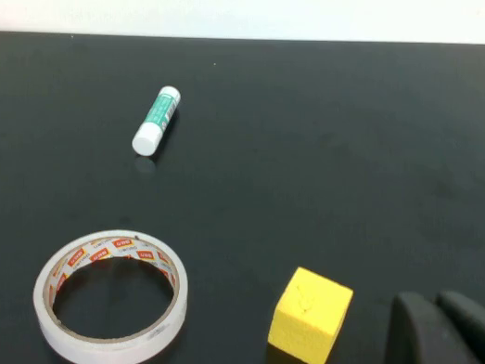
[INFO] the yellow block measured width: 4 centimetres
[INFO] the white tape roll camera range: 33 centimetres
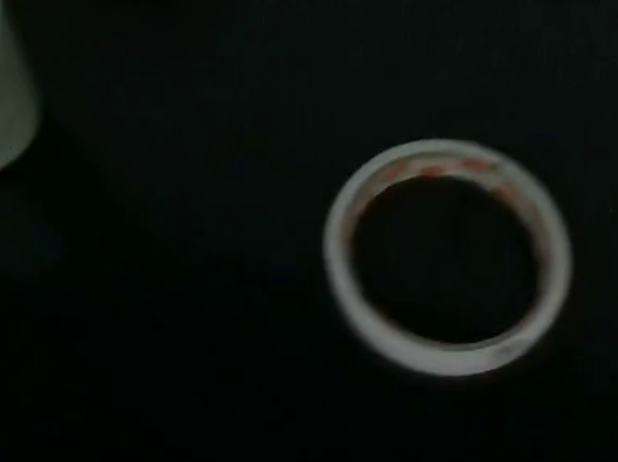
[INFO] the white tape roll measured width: 10 centimetres
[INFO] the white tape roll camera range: 42 centimetres
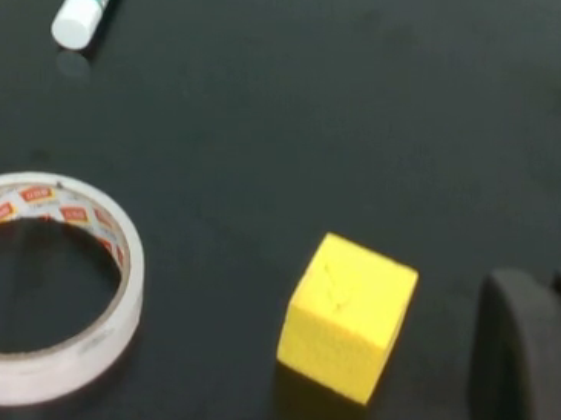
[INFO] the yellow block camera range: 34 centimetres
